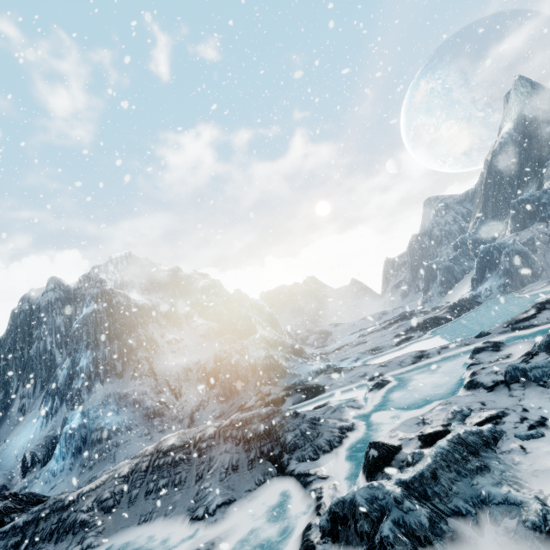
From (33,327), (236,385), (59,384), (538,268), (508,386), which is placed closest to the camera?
(508,386)

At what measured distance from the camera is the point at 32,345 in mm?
36156

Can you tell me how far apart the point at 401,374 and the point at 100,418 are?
67.5 ft

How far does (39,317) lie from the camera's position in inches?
1513

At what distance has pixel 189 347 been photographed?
112 feet

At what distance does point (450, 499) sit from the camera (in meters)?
4.59

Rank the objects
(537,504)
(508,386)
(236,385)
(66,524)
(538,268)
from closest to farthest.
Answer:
(537,504) → (508,386) → (66,524) → (236,385) → (538,268)

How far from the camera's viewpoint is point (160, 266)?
174ft

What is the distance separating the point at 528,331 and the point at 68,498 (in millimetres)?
20510

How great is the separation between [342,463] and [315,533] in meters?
2.88

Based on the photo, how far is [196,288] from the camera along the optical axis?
4856cm

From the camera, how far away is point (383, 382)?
13.2 metres

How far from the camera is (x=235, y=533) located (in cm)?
627

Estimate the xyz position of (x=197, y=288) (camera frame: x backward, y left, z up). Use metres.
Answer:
(-48.47, 13.71, -2.35)

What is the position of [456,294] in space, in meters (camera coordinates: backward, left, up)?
(-40.66, -26.87, -2.86)

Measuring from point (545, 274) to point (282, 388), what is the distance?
31.1 m

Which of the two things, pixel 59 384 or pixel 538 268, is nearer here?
pixel 59 384

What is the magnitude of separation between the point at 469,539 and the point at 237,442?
744 centimetres

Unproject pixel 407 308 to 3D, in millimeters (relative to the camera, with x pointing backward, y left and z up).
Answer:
(-68062, -32861, -8401)

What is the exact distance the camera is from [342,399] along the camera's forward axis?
575 inches

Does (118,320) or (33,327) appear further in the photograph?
(33,327)

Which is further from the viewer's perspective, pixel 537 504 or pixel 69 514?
pixel 69 514

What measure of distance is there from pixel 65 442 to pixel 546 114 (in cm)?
7433
